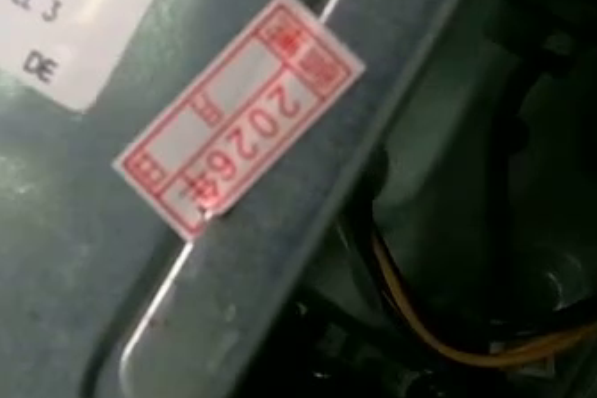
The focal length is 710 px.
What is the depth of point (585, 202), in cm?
19.2
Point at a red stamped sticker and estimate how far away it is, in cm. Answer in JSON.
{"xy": [284, 72], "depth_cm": 4.3}
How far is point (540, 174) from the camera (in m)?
0.19
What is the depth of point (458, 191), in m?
0.19
